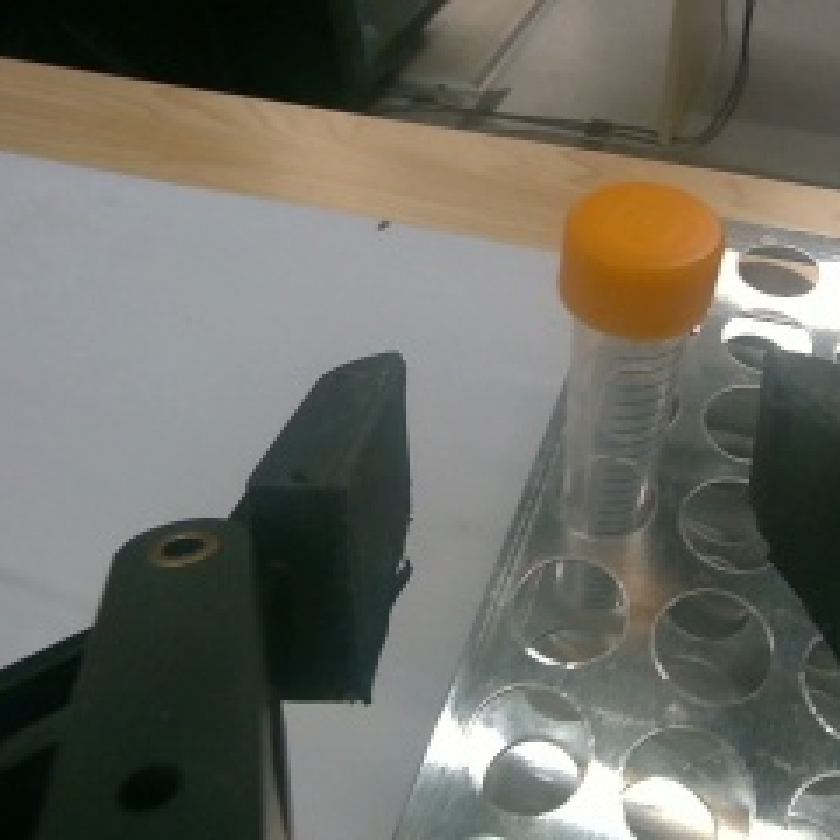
Query: Where the perforated metal rack @ <656, 715> currently is, that's where the ribbed orange screw cap @ <645, 236> should go; what's the move in the camera's left/right, up/down and forward/back directions? No need to be exact.
Result: right by 0.00 m, then down by 0.07 m, then forward by 0.02 m
Query: In terms of width, is the ribbed orange screw cap @ <645, 236> larger than 0.03 m?
Result: no
